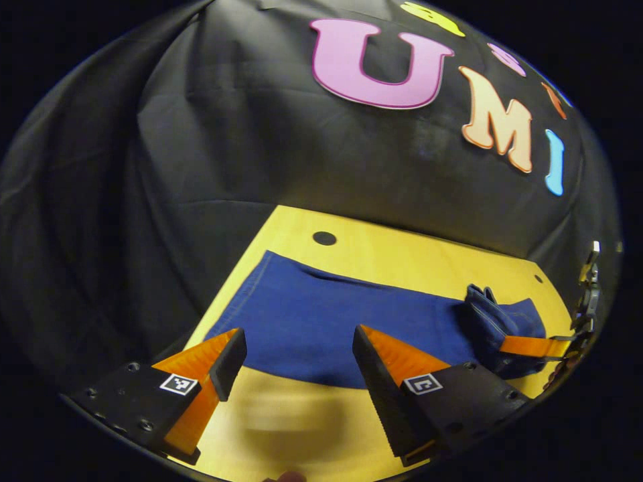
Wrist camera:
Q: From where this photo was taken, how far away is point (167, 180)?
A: 465 mm
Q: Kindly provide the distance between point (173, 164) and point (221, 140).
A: 158 mm
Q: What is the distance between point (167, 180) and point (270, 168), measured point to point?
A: 301 mm
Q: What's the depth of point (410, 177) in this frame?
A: 478 mm
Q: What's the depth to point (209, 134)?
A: 434 mm
